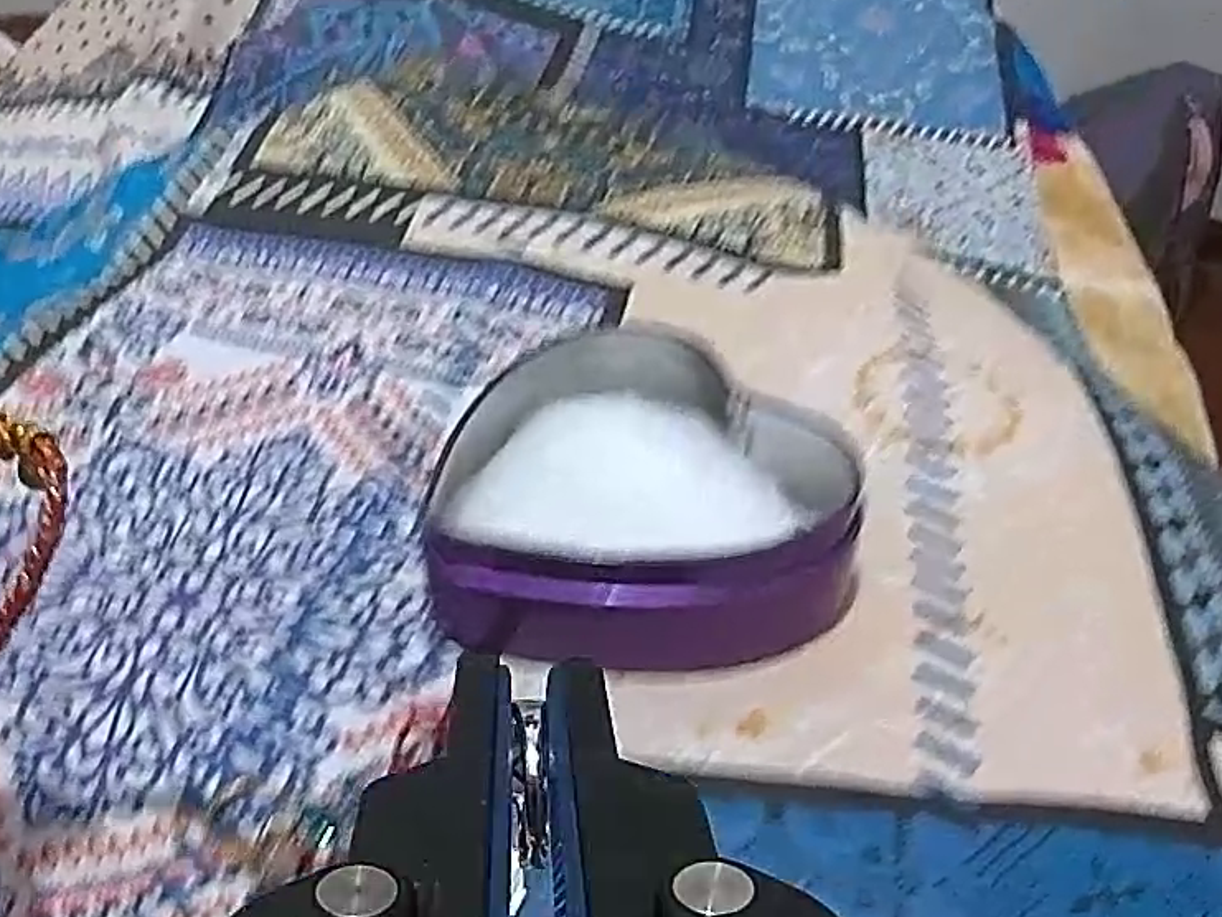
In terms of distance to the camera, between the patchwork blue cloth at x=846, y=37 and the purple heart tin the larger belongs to the patchwork blue cloth.
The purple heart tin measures 95 millimeters across.
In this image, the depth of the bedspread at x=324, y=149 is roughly 399 millimeters.
